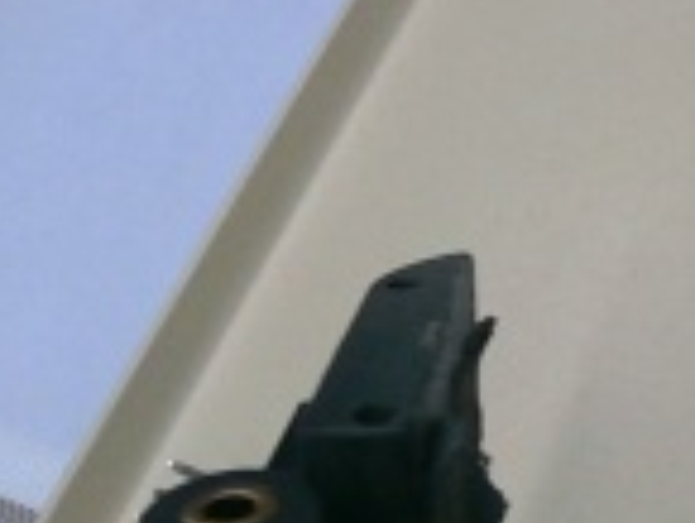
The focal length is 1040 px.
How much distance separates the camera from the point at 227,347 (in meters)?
0.241

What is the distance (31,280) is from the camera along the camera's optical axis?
0.304 meters

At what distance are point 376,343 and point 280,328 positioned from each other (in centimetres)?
13.9

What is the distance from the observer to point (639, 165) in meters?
0.206

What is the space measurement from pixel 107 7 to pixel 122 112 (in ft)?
0.189

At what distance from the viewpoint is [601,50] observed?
230 mm

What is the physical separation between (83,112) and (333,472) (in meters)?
0.273

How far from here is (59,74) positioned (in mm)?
360

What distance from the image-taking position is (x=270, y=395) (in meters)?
0.225

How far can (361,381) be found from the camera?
9.0 cm

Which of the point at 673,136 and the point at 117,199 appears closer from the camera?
the point at 673,136

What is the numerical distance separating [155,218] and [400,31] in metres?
0.079

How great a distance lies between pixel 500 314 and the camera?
0.204 m

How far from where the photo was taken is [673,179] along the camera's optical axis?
19.9 centimetres

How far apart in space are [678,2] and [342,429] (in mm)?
175

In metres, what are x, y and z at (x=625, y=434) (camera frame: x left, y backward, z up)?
(-0.048, -0.173, -0.029)

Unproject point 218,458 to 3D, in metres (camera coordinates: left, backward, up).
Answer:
(0.026, -0.223, -0.041)

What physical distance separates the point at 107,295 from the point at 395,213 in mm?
85

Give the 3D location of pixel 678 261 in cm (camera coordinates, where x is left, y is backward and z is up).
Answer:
(-6.1, -18.7, 0.1)
